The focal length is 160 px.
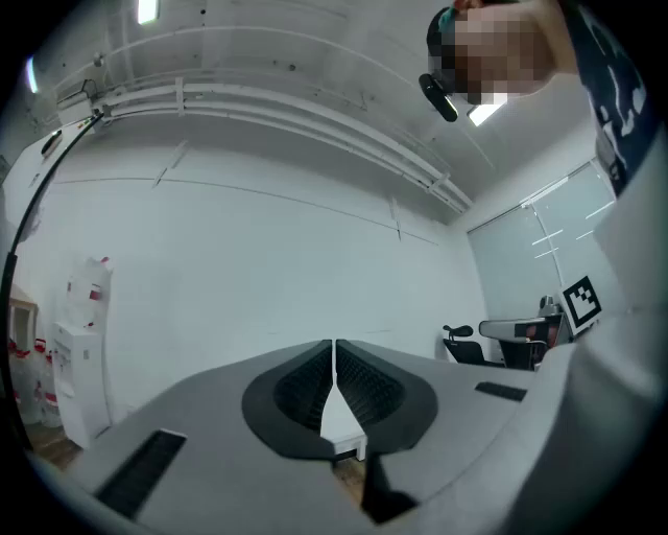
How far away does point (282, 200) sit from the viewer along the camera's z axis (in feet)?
4.127

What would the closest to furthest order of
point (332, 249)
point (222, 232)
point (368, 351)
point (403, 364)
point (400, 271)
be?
point (403, 364) < point (368, 351) < point (222, 232) < point (332, 249) < point (400, 271)

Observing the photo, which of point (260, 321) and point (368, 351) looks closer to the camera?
point (368, 351)

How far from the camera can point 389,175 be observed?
2.142 meters

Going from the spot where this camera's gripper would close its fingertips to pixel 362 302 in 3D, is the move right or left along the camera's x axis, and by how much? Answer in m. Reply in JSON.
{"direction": "right", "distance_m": 0.230}

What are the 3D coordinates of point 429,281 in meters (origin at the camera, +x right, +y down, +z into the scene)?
(1.122, 0.189, 1.665)

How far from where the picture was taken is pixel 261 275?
1.005 metres

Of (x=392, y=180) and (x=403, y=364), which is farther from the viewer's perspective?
(x=392, y=180)

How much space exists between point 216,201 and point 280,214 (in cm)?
52.8

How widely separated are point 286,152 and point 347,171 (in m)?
0.737

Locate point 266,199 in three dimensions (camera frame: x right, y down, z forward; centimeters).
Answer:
(-55.2, -55.3, 120.0)

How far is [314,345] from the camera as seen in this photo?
0.098m

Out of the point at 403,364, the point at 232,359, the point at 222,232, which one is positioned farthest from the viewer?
the point at 222,232

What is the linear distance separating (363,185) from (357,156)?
63.3 cm

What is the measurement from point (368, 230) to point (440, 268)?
118.9 cm

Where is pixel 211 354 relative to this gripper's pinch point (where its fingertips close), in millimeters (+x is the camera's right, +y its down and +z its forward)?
(-735, 481, 618)

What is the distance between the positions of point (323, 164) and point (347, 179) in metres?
0.324

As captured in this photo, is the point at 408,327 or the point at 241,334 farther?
the point at 408,327

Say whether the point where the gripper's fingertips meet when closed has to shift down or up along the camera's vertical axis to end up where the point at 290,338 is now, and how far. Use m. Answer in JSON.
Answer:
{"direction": "down", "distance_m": 0.417}

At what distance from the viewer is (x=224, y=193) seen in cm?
106.5

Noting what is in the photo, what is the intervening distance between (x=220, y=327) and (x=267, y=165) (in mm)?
1445

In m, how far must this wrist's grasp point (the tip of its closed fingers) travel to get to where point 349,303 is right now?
1.108

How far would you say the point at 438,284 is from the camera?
67.88 inches

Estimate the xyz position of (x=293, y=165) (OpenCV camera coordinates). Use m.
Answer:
(-0.405, -1.031, 1.446)

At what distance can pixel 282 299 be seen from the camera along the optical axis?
1.009 m

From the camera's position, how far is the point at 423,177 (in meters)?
1.656

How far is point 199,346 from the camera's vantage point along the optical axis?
71.7cm
